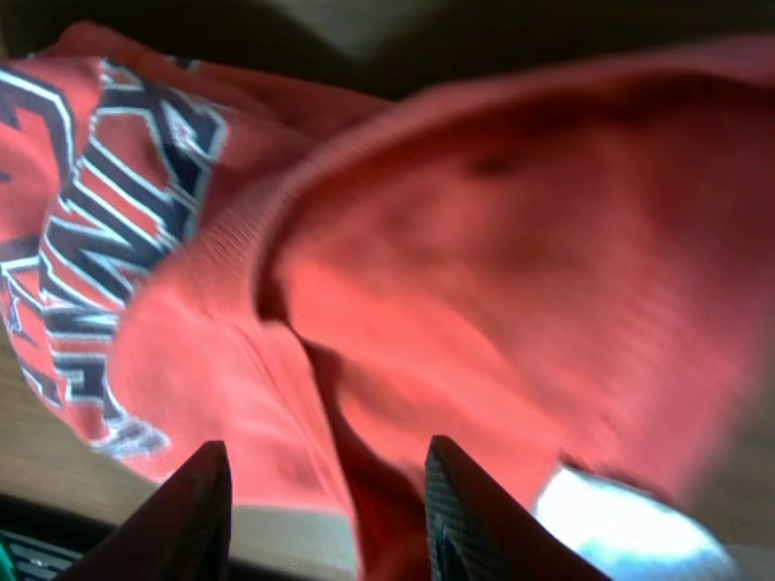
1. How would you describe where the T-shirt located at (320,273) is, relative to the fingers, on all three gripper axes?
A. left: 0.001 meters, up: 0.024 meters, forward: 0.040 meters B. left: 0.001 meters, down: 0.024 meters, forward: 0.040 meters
A.
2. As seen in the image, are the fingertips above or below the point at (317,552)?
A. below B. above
B.
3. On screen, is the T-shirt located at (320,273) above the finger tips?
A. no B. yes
B.
